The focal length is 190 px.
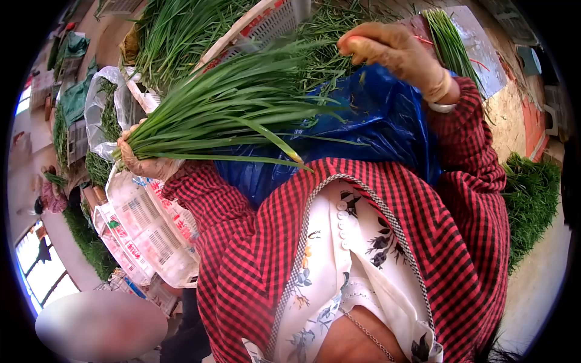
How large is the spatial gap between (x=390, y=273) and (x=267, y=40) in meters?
0.717

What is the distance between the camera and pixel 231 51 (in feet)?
1.342

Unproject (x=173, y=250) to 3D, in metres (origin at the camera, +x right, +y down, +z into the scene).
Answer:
(-0.734, 0.406, 0.916)

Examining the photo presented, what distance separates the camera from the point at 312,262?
0.182 metres

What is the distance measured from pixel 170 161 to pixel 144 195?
922 mm

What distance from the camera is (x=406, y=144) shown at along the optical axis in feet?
1.011

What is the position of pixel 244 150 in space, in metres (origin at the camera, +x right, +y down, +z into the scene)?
(-0.100, -0.070, 0.370)

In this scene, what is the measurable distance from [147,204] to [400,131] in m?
1.259

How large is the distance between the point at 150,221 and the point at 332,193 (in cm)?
111.4

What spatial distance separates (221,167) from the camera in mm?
368

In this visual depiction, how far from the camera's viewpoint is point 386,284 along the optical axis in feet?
0.419

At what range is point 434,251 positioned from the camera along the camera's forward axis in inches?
5.22

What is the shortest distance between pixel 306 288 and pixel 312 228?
0.223ft

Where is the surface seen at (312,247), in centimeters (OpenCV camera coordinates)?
(2.1, 6.8, 19.1)

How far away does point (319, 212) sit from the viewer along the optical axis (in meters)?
0.211

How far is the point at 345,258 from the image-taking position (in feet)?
0.563

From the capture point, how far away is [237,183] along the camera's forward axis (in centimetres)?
38.6
